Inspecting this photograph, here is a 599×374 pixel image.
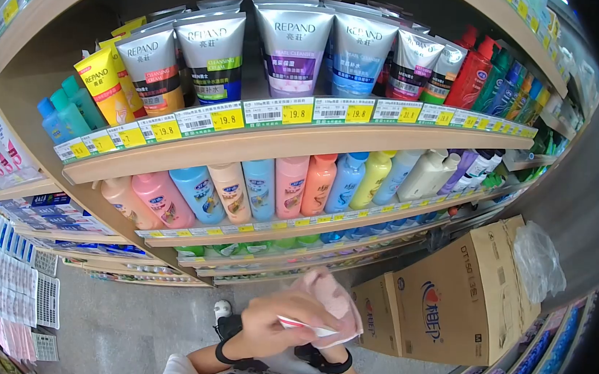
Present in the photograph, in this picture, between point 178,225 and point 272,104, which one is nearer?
point 272,104

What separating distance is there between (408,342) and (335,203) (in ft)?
2.498

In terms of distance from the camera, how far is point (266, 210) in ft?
1.656

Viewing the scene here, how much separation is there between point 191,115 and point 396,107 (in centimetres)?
25.8

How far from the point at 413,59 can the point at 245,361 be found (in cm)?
46.1

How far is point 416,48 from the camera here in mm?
215

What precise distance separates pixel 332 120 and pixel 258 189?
0.215 metres

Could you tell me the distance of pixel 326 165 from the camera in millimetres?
421

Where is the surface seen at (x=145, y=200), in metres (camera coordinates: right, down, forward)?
(-0.300, 0.028, 0.361)

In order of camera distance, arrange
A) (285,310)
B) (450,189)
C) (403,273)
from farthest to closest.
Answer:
(403,273) → (450,189) → (285,310)

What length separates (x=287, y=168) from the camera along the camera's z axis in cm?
38.0

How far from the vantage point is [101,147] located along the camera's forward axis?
0.698 ft

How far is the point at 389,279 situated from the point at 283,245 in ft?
1.851

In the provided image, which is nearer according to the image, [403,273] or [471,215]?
[403,273]

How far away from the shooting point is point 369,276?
152.9 cm

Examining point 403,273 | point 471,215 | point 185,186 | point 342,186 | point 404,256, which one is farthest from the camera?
point 404,256

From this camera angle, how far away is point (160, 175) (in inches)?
14.25

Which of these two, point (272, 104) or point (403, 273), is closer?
point (272, 104)

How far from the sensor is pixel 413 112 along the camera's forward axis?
0.278m

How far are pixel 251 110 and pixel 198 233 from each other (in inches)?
14.90

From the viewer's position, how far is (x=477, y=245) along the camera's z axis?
1.520 feet

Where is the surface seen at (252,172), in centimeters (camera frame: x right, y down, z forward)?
(-8.5, -2.5, 39.4)

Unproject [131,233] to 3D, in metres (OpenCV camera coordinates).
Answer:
(-0.430, 0.124, 0.446)
